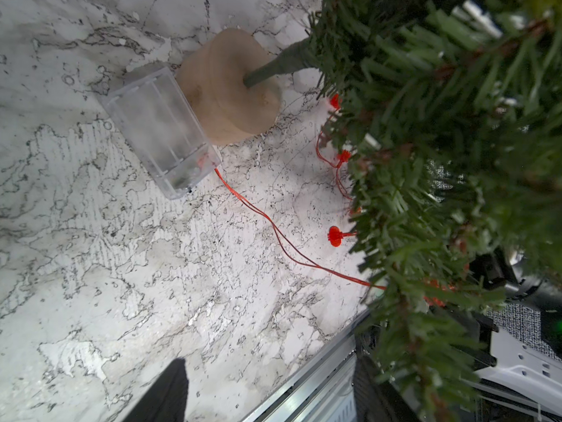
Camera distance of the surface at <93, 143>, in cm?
17.5 cm
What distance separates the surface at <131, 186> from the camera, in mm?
192 mm
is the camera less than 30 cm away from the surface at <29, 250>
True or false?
True
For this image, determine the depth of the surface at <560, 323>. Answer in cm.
27.8 cm
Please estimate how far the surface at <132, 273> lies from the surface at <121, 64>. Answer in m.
0.137 m
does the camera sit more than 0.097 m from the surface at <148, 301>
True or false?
True
